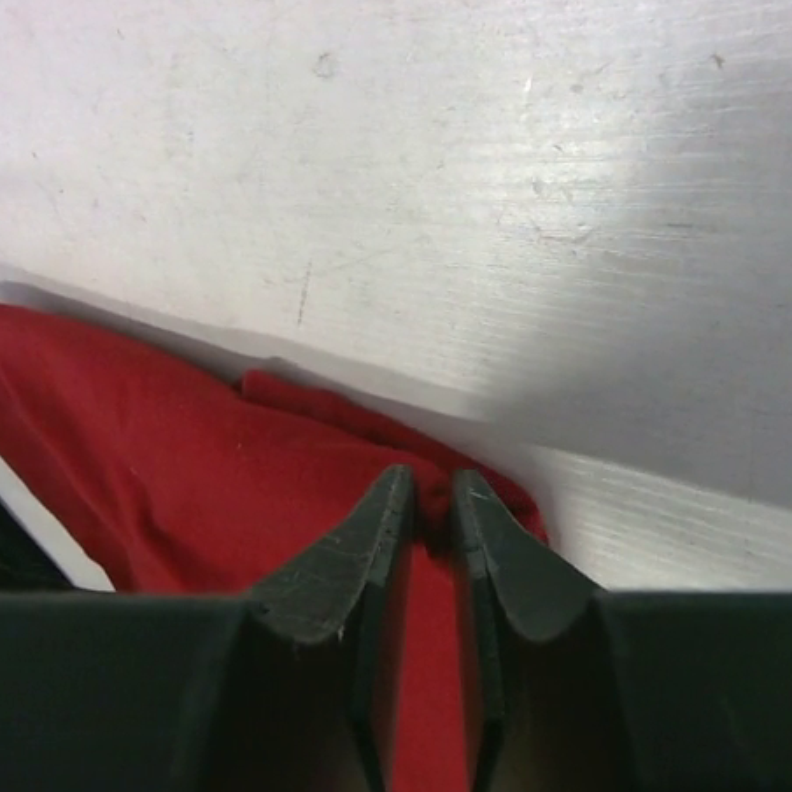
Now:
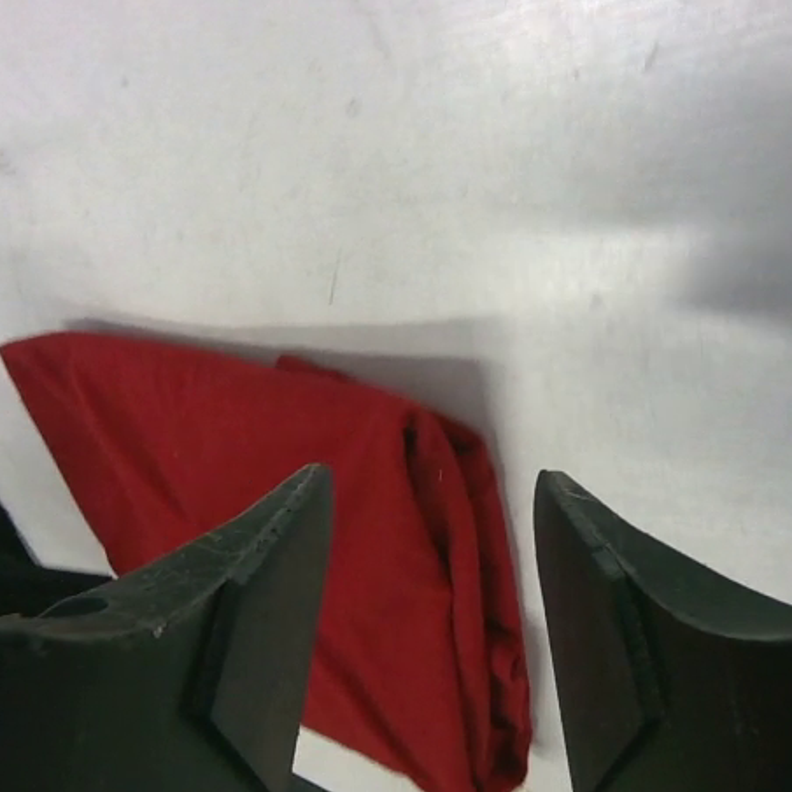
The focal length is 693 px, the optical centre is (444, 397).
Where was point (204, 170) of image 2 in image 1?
[120, 129]
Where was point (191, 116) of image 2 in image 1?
[95, 51]
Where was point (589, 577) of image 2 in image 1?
on the gripper
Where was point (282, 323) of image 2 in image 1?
[239, 333]
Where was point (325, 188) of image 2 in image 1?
[287, 180]
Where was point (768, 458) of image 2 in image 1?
out of view
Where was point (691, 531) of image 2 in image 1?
hidden
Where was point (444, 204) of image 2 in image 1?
[461, 230]
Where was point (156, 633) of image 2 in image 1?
on the gripper
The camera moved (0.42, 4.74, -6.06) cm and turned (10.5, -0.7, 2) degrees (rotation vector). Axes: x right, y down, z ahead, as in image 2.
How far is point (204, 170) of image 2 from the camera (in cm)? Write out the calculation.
In image 1: (120, 129)
Lens distortion: small
With the camera's turn undone = (120, 129) rotated by (-10.5, 0.7, -2) degrees = (139, 278)
Shift in y = 278 - 170 = 108 px
Pixels from centre = 278 - 397 = -119 px
Depth = (focal length * move down - pixels from centre * move ahead) / shift = (693 * 4.74 - (-119) * (-6.06)) / 108 = (3284.82 - 721.14) / 108 = 2563.68 / 108 = 23.7 cm
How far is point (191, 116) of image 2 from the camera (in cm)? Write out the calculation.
In image 1: (95, 51)
Lens distortion: small
With the camera's turn undone = (95, 51) rotated by (-10.5, 0.7, -2) degrees = (120, 210)
Shift in y = 210 - 116 = 94 px
Pixels from centre = 210 - 397 = -187 px
Depth = (focal length * move down - pixels from centre * move ahead) / shift = (693 * 4.74 - (-187) * (-6.06)) / 94 = (3284.82 - 1133.22) / 94 = 2151.6 / 94 = 22.9 cm
